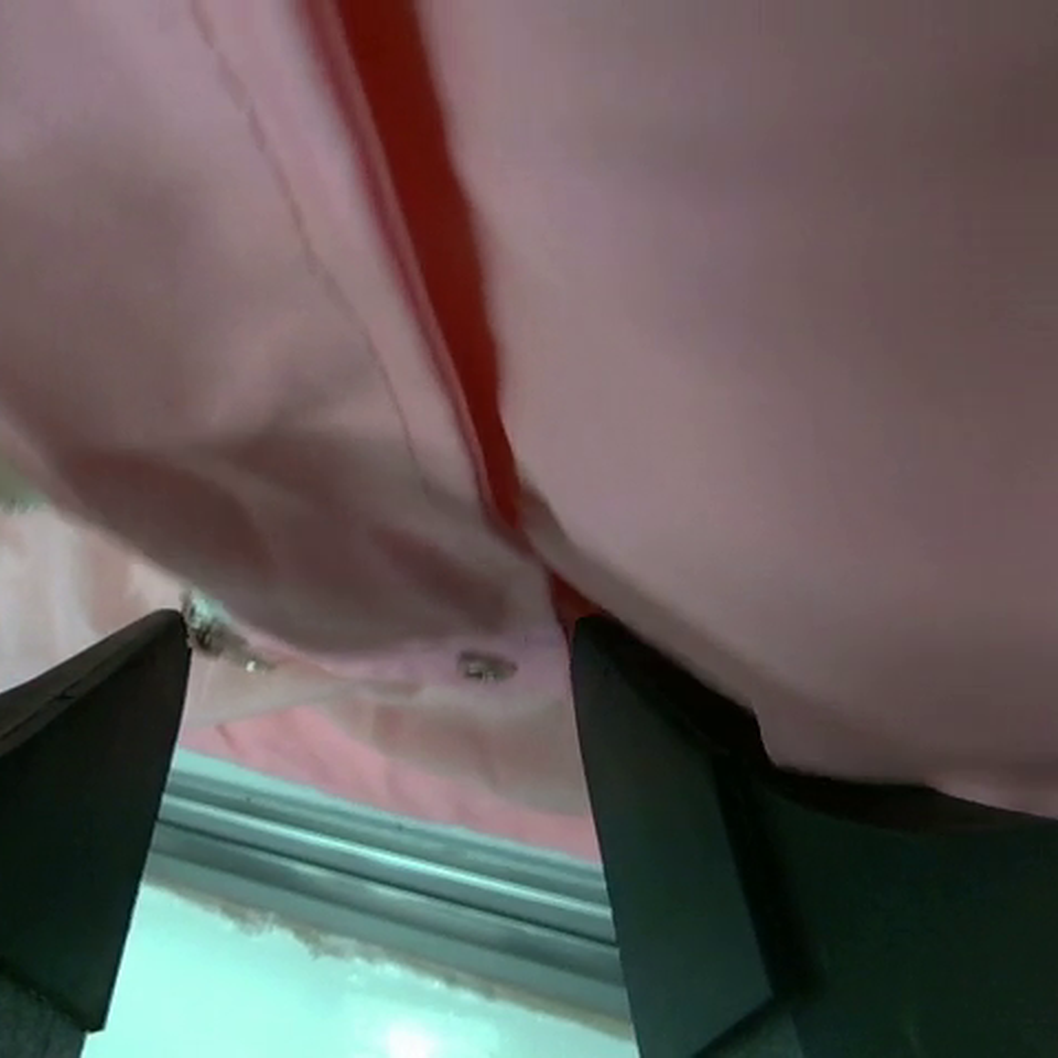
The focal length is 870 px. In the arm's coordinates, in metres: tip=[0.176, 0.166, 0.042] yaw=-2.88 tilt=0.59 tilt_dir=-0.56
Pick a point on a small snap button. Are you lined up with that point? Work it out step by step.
Small snap button: at (481, 666)
Where the gripper would land: (375, 633)
Gap right in the image ≈ 0.015 m
Gap up in the image ≈ -0.011 m
Image right, in the arm's axes = (cos(yaw), sin(yaw)) = (cos(-2.88), sin(-2.88)) = (-0.966, -0.259)
Image up, in the arm's axes = (-sin(yaw), cos(yaw)) = (0.259, -0.966)
Move = gap right × image right + gap up × image up = 0.015 × (-0.966, -0.259) + (-0.011) × (0.259, -0.966) = (-0.017, 0.007) m
Target = tip + move = (0.176, 0.166) + (-0.017, 0.007) = (0.159, 0.173) m
Distance to move = √((-0.017)² + 0.007²) = 0.018 m
Lined up (within 0.02 m)? 0.018 < 0.02, so yes
